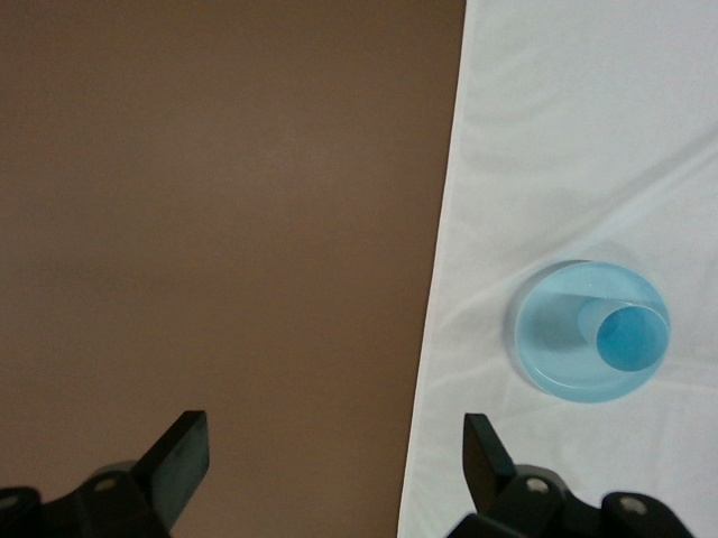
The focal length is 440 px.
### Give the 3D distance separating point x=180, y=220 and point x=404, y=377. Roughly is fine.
15 in

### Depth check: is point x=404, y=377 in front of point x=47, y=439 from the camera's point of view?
yes

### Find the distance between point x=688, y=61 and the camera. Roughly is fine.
20 in

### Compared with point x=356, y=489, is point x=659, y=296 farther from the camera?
no

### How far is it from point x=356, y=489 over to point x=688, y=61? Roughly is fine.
28 in

